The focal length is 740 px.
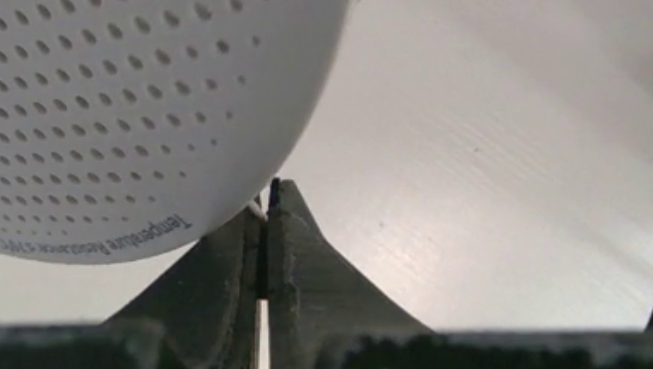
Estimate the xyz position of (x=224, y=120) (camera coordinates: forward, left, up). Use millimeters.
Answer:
(91, 13, 8)

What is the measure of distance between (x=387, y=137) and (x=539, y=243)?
0.335 feet

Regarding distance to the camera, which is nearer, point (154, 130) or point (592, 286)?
point (154, 130)

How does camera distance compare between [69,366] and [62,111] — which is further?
[62,111]

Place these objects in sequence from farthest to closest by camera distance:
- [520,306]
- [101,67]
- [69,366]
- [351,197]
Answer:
1. [520,306]
2. [351,197]
3. [101,67]
4. [69,366]

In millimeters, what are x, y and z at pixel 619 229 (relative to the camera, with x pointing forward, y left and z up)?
(417, -159, -23)

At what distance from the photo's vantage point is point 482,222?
382 millimetres

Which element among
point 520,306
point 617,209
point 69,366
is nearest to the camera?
point 69,366

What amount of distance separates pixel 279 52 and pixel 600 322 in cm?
37.1

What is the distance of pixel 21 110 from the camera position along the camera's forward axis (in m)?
0.11

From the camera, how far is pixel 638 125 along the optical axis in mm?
425

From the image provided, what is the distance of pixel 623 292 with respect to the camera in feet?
1.36

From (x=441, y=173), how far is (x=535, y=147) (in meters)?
0.06

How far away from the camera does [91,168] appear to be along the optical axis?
109mm

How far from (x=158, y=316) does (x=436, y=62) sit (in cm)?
31.2

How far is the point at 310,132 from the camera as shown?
34.5 cm

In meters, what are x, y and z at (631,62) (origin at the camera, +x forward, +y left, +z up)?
(0.425, -0.173, 0.070)

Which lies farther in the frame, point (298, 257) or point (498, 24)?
point (498, 24)

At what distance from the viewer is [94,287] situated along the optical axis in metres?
0.30

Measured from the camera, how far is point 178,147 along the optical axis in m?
0.10

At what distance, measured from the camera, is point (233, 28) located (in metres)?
0.08

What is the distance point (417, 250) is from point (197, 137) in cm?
28.1

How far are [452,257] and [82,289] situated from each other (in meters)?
0.18
